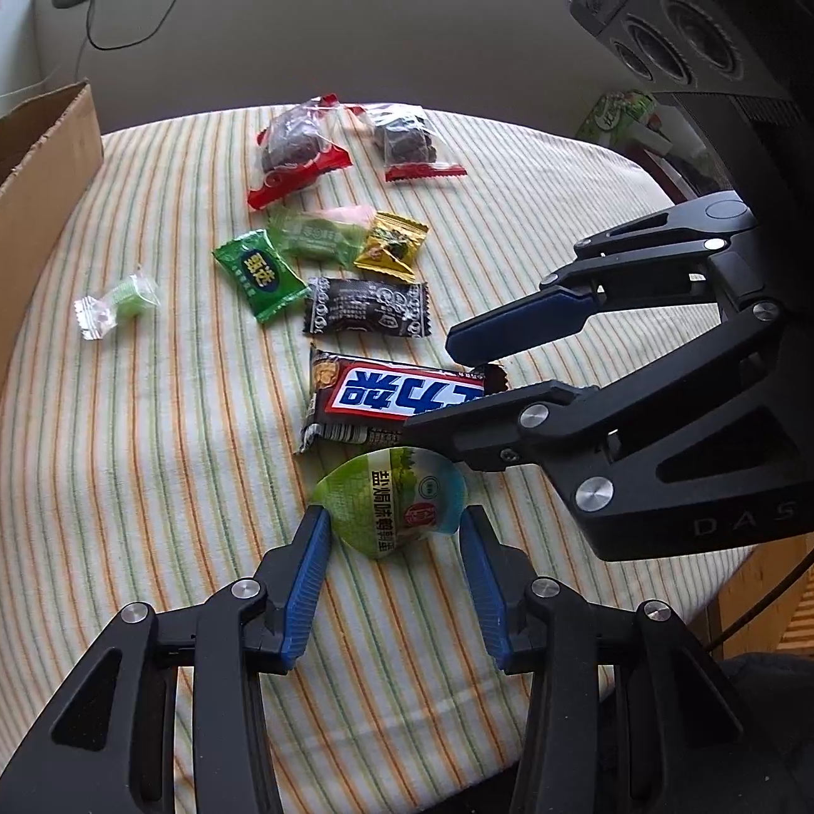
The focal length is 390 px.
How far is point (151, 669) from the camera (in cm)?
5.1
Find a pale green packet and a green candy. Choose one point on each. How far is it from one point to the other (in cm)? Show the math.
Pale green packet: at (394, 496), depth ≈ 11.2 cm
Green candy: at (251, 258), depth ≈ 14.6 cm
Offset in the image plane ≈ 10.9 cm
Depth offset = 14.6 - 11.2 = 3.4 cm
Distance = √(offset in the image plane² + depth offset²) = √(10.9² + 3.4²) = 11.4 cm
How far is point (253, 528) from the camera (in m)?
0.117
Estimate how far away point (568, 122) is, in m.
0.635
